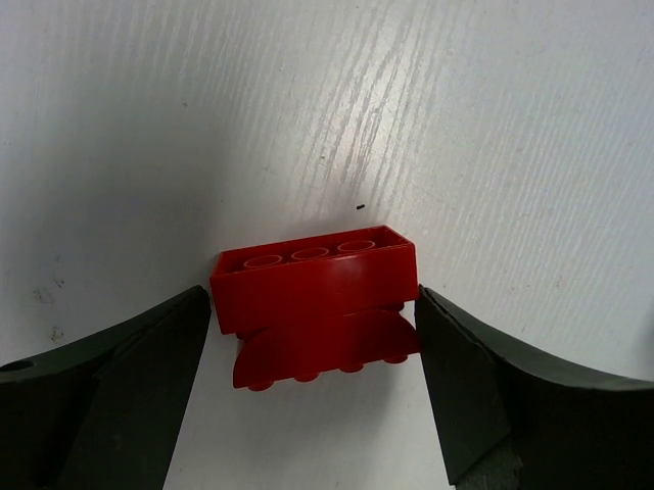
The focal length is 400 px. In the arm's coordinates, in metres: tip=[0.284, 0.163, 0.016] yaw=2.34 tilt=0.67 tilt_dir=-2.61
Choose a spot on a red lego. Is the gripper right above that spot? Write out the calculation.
Red lego: at (314, 303)
Going straight down, the gripper lands at: (310, 295)
Error right in the image ≈ -0.002 m
Error up in the image ≈ 0.006 m
Image right, in the arm's axes = (cos(yaw), sin(yaw)) = (cos(2.34), sin(2.34)) = (-0.696, 0.718)
Image up, in the arm's axes = (-sin(yaw), cos(yaw)) = (-0.718, -0.696)
Move = error right × image right + error up × image up = -0.002 × (-0.696, 0.718) + 0.006 × (-0.718, -0.696) = (-0.003, -0.006) m
Goal = tip + move = (0.284, 0.163) + (-0.003, -0.006) = (0.281, 0.157) m
Length of the move = √((-0.003)² + (-0.006)²) = 0.007 m
Lined up (within 0.02 m)? 0.007 < 0.02, so yes
